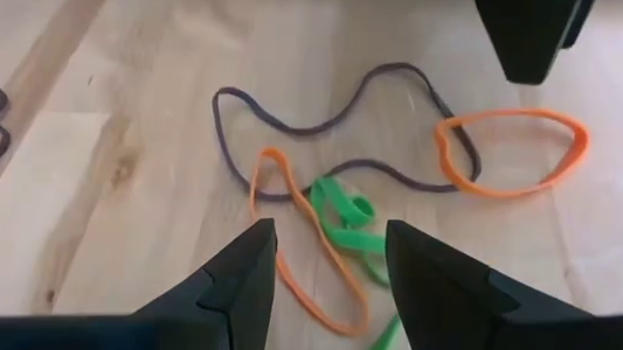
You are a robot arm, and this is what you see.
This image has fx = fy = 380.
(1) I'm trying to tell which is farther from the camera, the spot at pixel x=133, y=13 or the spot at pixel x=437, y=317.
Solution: The spot at pixel x=133, y=13
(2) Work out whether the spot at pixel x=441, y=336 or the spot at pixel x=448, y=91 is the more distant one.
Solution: The spot at pixel x=448, y=91
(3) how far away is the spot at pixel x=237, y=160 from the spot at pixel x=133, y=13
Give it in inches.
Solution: Approximately 4.9 inches
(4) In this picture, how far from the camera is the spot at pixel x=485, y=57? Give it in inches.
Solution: Approximately 8.1 inches
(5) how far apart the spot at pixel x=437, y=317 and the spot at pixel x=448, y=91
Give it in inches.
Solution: Approximately 5.5 inches
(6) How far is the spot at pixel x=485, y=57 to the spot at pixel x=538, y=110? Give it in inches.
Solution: Approximately 1.6 inches
